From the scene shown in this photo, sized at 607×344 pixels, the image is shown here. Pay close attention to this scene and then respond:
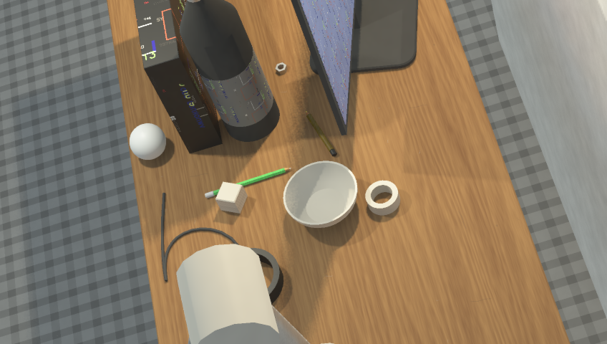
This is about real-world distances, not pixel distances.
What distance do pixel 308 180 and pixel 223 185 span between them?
12.7 cm

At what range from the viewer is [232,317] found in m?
1.34

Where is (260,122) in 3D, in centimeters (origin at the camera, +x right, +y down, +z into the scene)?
(-6.5, -7.6, 207.0)

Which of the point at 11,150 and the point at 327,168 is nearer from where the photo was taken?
the point at 327,168

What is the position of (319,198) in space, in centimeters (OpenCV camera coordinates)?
(2.4, 4.0, 200.2)

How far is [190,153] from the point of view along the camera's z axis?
211.2 centimetres

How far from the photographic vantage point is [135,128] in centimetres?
210.2

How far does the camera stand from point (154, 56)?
6.396ft

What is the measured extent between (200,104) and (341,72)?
227mm

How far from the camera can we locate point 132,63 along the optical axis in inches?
88.67

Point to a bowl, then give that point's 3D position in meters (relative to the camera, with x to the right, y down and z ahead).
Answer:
[321, 194], at (0.026, 0.033, 2.006)

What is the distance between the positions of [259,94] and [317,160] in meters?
0.13

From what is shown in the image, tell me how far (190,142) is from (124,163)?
110.9 centimetres

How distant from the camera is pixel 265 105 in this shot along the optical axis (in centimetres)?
205.8

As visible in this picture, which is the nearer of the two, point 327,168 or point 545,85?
point 327,168

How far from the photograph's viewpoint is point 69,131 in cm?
327.2

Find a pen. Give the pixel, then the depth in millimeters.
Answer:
(321, 134), 2064 millimeters

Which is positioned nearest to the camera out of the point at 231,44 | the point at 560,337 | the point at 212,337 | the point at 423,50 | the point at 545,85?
the point at 212,337

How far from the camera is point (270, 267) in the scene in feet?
6.43
